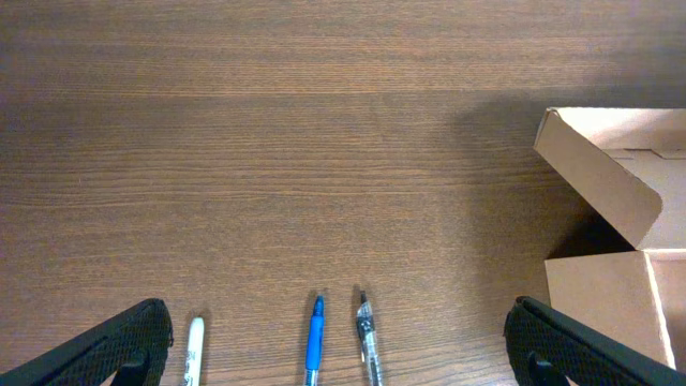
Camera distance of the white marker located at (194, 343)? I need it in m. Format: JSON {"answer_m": 0.276}
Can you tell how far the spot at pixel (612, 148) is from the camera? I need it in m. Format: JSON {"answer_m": 0.337}
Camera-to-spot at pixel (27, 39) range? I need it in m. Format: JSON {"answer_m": 0.347}
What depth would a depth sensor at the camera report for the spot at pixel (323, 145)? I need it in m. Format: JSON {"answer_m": 0.333}
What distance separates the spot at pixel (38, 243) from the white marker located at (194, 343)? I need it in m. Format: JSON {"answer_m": 0.166}
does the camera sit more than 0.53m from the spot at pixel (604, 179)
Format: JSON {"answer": false}
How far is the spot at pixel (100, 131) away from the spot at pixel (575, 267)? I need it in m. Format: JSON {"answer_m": 0.432}
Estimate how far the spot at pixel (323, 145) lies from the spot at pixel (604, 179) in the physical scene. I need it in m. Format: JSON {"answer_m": 0.225}
